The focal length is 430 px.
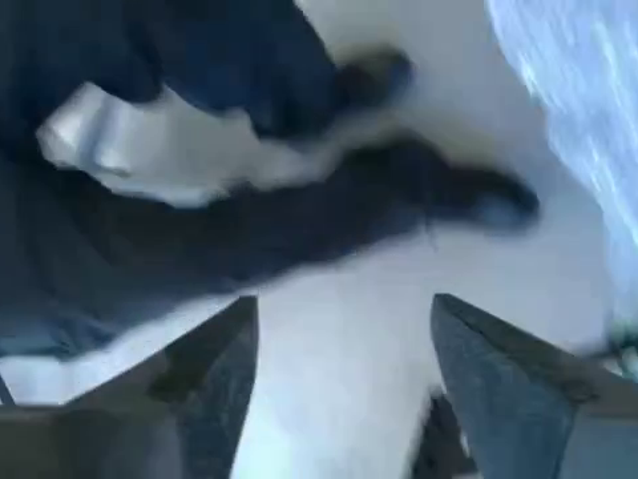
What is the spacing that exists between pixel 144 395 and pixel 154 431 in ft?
0.036

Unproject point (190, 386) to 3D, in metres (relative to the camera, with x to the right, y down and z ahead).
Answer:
(-0.018, 0.021, 0.060)

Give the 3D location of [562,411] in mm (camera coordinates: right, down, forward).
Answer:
(34, 24, 61)

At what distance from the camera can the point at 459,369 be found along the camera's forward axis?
0.297ft

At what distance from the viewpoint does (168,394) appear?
5.8 centimetres

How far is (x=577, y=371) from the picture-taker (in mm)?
67

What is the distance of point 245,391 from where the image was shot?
0.087 m

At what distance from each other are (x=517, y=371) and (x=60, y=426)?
6.5 cm

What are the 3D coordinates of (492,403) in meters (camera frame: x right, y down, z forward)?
(0.032, 0.030, 0.078)

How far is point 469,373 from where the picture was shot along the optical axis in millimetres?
86

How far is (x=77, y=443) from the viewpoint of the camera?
1.33 inches

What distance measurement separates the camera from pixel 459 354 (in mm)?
90

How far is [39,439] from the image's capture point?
33 millimetres

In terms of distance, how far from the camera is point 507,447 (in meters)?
0.074
